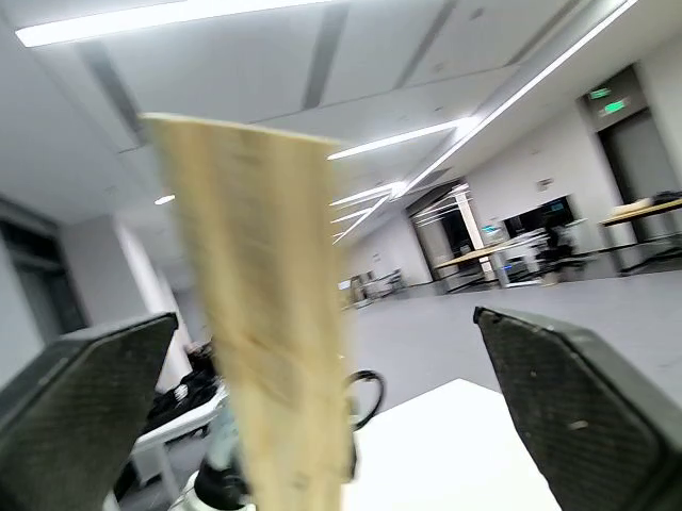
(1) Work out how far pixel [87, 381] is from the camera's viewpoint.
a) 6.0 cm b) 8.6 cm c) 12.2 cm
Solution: a) 6.0 cm
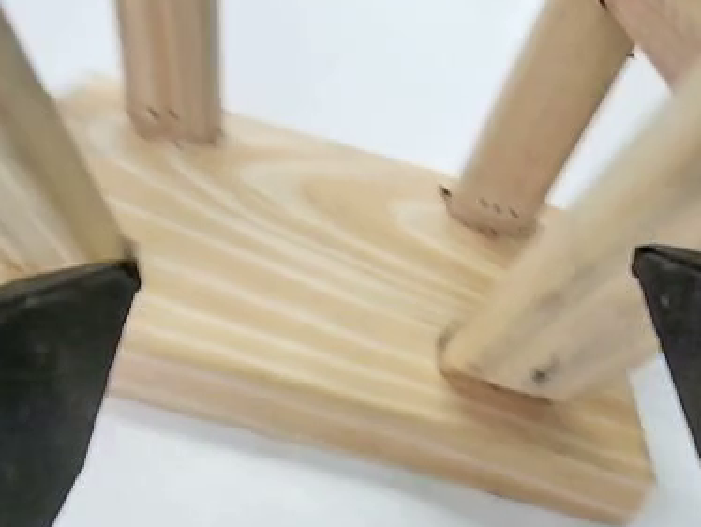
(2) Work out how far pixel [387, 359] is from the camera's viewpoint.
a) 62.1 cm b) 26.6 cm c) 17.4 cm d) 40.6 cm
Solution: c) 17.4 cm
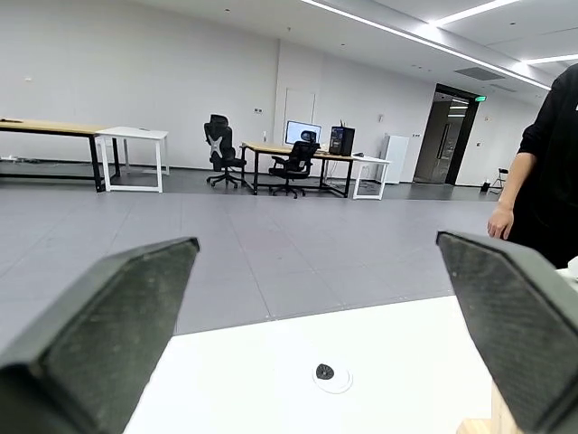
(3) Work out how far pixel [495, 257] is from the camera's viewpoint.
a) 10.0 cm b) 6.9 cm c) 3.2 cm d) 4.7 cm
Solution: b) 6.9 cm
